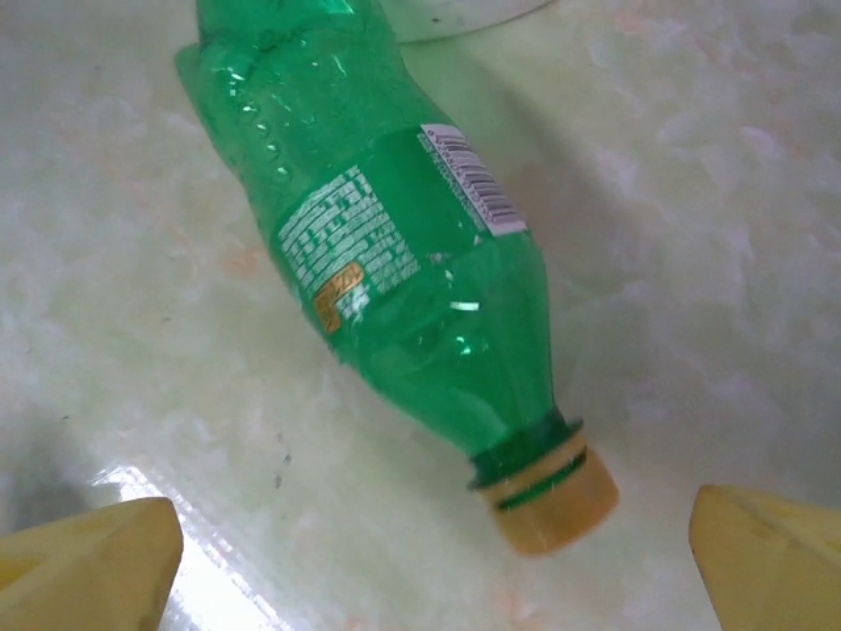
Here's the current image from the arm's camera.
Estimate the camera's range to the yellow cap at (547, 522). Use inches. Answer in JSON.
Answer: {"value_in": 4.3}
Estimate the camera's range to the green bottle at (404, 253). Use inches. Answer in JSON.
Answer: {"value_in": 4.1}
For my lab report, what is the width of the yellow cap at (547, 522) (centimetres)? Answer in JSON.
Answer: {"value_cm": 1.8}
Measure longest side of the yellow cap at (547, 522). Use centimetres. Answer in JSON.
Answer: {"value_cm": 2.8}
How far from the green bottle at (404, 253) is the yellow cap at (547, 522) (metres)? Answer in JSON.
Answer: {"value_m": 0.065}
